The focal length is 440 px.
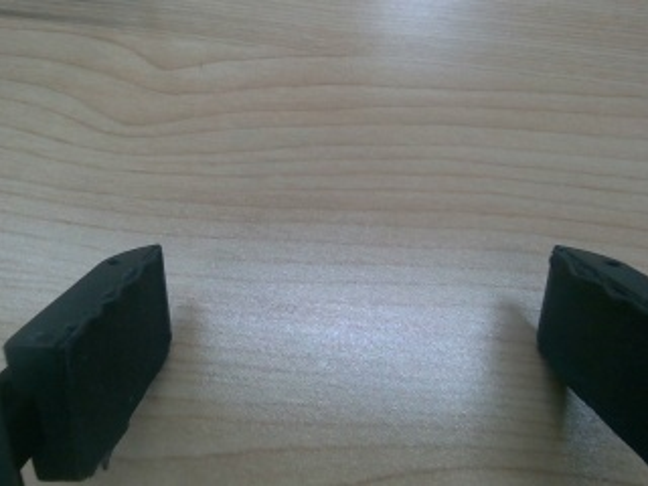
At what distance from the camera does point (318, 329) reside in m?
0.10

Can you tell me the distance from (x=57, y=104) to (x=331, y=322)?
0.11 metres

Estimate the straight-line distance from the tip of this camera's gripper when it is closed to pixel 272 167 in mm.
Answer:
38

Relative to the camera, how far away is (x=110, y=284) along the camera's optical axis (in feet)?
0.24

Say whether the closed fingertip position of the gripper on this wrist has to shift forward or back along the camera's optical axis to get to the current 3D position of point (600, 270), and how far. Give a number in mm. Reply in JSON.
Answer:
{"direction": "back", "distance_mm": 37}

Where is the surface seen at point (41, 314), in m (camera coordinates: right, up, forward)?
(-0.042, -0.011, 0.065)

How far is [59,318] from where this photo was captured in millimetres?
63

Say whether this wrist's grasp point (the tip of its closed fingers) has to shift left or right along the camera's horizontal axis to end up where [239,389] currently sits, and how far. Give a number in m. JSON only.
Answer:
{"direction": "left", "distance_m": 0.025}

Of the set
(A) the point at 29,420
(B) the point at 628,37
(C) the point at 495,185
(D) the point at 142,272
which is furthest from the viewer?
(B) the point at 628,37

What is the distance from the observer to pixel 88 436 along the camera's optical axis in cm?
6.3

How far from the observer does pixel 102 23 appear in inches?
5.95

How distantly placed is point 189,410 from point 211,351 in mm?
13

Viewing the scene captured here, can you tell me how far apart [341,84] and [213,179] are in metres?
0.05

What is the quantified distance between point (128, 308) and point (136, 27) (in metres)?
0.12

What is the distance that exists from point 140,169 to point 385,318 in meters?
0.08

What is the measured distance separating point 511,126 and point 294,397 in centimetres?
10.1

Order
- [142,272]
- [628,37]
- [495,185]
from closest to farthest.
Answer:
[142,272] → [495,185] → [628,37]

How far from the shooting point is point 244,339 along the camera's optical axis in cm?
10.2

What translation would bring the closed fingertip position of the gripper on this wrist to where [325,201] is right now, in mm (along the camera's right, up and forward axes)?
(-6, 20, 7)

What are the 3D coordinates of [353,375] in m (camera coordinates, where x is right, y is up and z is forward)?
(0.007, -0.030, 0.098)

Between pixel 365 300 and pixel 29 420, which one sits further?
pixel 365 300

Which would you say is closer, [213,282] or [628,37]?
[213,282]

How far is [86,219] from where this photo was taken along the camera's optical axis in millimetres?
115

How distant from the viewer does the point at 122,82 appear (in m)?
0.14

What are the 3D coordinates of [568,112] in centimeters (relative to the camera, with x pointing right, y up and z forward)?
(7.5, 4.0, 13.6)

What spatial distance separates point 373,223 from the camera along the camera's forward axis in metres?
0.12
